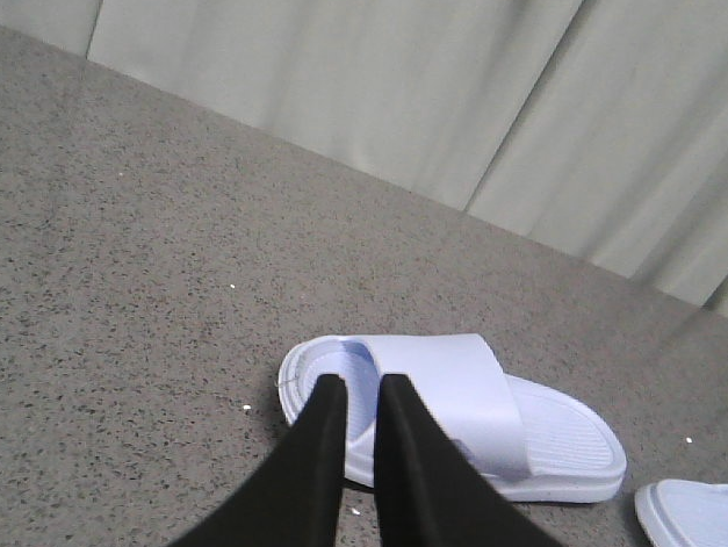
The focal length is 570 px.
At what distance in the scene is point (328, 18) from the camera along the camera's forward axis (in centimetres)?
56.7

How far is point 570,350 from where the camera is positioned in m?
0.523

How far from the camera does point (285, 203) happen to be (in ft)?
1.646

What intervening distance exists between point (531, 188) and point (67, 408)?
0.557m

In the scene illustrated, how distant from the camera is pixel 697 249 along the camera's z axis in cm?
75.3

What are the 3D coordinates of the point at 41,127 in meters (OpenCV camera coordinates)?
(-0.242, -0.110, 0.430)

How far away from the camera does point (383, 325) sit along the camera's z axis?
0.421 m

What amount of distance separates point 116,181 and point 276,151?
0.200 m

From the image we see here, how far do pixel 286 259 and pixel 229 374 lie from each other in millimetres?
133

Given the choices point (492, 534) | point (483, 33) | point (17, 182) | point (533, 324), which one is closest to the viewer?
point (492, 534)

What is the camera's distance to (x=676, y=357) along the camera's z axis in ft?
2.024

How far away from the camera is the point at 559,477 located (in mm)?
339

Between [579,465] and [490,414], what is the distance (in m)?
0.088

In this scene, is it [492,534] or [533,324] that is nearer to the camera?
[492,534]

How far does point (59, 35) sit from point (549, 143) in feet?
1.701

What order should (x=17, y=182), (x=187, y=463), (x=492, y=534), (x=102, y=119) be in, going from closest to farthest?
(x=492, y=534), (x=187, y=463), (x=17, y=182), (x=102, y=119)

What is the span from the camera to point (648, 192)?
704mm

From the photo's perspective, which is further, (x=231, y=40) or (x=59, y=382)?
(x=231, y=40)

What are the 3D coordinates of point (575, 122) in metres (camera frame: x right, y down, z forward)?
(0.235, -0.168, 0.634)

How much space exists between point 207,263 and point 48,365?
13.1 centimetres

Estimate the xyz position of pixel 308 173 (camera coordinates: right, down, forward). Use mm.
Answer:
(-56, -101, 575)

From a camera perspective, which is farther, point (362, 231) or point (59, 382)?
point (362, 231)

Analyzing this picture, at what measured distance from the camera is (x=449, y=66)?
23.45 inches
